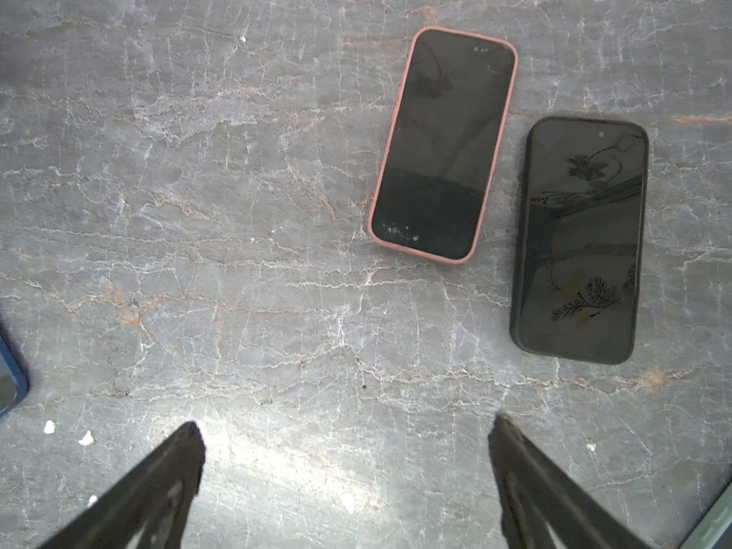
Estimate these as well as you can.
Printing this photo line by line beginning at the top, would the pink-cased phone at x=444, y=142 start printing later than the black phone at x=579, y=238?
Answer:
no
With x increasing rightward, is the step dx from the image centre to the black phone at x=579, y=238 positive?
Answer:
yes
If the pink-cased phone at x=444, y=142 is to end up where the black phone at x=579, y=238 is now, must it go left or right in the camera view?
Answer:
right
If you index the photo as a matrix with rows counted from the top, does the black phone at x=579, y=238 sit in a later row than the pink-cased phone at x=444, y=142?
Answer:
yes
